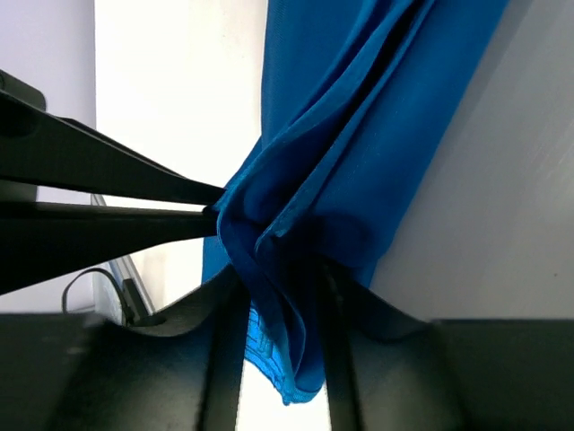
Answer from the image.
Q1. What's the distance to the spot at pixel (403, 96) from the camera position?
[a] 4.8 centimeters
[b] 9.2 centimeters
A1. b

Q2. Nearer to camera: the spot at pixel (124, 276), or the spot at pixel (119, 66)?
[a] the spot at pixel (124, 276)
[b] the spot at pixel (119, 66)
A2. b

Q3. From the camera's viewpoint, is the spot at pixel (393, 102) closer in than the spot at pixel (124, 39)?
[a] Yes
[b] No
A3. a

